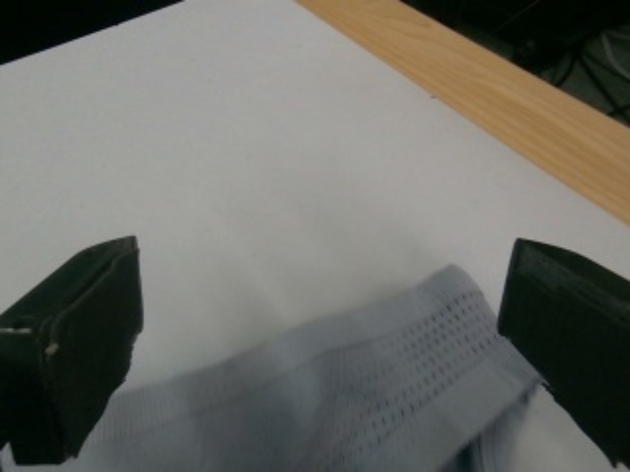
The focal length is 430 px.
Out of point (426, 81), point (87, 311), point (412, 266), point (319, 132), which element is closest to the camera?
point (87, 311)

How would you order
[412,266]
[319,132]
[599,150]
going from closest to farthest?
[412,266]
[319,132]
[599,150]

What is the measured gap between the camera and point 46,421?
5.9 centimetres

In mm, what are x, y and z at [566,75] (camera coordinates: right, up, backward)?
(761, 491, -1372)

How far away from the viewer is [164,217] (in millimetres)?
206

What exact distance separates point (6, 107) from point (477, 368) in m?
0.295

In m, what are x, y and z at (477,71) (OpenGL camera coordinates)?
(0.116, 0.119, -0.320)

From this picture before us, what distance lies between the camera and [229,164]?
22.9 cm

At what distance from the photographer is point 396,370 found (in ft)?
0.440

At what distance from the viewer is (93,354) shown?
6.8 cm

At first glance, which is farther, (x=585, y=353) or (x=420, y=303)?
(x=420, y=303)

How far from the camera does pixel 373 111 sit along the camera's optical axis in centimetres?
26.0

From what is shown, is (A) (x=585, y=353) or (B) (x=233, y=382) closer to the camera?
(A) (x=585, y=353)

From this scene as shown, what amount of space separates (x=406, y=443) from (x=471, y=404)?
2.3 cm

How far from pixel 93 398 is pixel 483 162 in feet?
0.727

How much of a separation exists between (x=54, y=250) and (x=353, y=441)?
0.522ft

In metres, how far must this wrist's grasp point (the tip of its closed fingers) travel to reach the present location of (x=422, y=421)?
0.056

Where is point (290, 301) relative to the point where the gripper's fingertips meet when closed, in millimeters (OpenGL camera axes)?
(-9, -22, -70)

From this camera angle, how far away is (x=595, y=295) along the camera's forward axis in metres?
0.073

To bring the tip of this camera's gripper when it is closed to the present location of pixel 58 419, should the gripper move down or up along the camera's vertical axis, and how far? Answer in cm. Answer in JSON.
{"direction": "down", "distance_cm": 2.1}

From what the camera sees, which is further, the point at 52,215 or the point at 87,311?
the point at 52,215

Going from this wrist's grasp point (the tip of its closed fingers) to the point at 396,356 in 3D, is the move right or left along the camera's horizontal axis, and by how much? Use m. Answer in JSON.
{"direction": "right", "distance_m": 0.027}

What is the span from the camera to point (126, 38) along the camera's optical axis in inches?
11.80

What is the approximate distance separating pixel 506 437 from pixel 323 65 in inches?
9.18

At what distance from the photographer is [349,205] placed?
215 millimetres

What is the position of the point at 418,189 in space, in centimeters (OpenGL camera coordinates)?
(5.2, 2.4, -22.4)

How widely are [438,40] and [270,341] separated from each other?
0.939 ft
